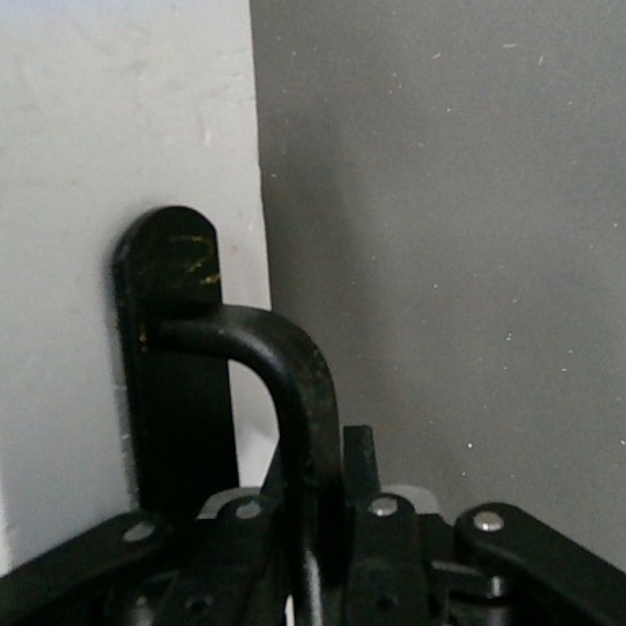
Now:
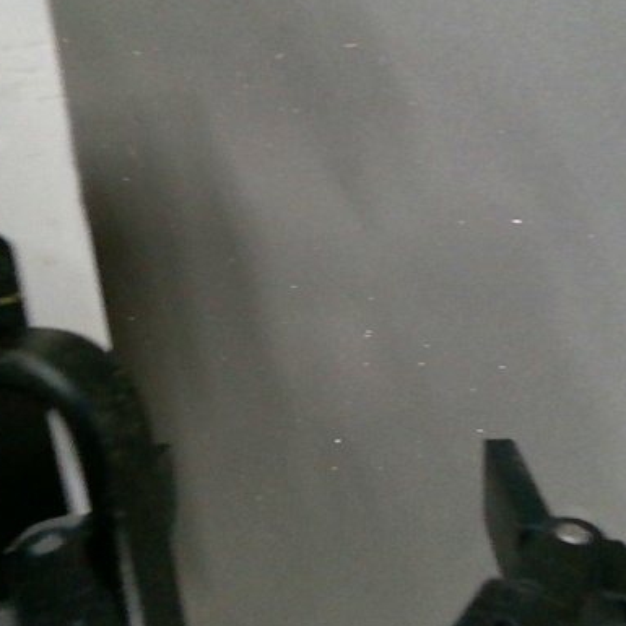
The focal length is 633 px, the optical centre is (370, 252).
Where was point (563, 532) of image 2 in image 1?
on the gripper
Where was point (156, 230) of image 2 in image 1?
[296, 226]
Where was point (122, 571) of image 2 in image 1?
on the gripper
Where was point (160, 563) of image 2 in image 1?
on the gripper
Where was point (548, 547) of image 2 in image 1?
on the gripper
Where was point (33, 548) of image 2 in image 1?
on the gripper
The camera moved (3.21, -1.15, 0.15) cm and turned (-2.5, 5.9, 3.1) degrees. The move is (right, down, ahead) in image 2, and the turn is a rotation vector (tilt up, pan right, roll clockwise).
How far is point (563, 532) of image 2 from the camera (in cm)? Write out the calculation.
In image 1: it moves with the camera, so can't triangulate
Depth ≈ 10.9 cm
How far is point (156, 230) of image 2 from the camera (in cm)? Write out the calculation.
In image 1: (296, 226)
Lens distortion: small
With the camera's turn undone = (296, 226) rotated by (2.5, -5.9, -3.1) degrees = (227, 203)
Disparity in x = 227 - 156 = 71 px
Pixels from centre = 227 - 370 = -143 px
Depth = (focal length × move right - pixels from centre × move ahead) / disparity = (633 × 3.21 - (-143) × 0.15) / 71 = (2031.93 - (-21.45)) / 71 = 2053.38 / 71 = 28.9 cm
